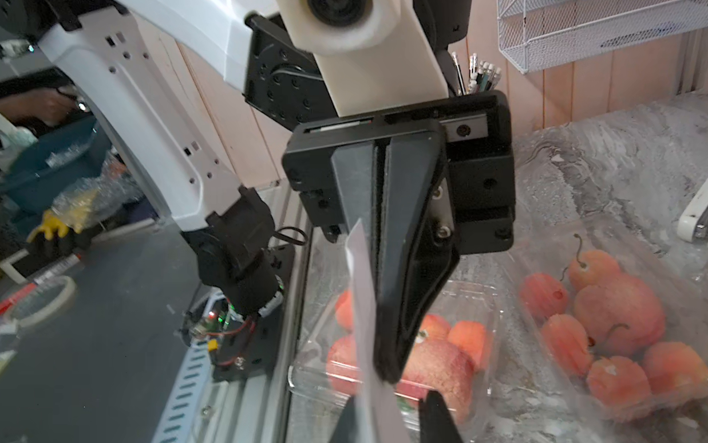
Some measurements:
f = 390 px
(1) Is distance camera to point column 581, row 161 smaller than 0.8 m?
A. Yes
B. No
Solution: A
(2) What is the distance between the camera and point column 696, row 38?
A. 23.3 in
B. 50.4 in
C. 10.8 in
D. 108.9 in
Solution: A
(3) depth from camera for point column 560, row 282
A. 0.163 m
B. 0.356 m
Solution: B
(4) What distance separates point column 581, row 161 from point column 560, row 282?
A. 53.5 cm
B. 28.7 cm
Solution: B
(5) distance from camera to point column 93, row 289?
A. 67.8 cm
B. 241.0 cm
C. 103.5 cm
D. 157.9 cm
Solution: A
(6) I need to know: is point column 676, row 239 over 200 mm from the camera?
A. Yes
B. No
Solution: A
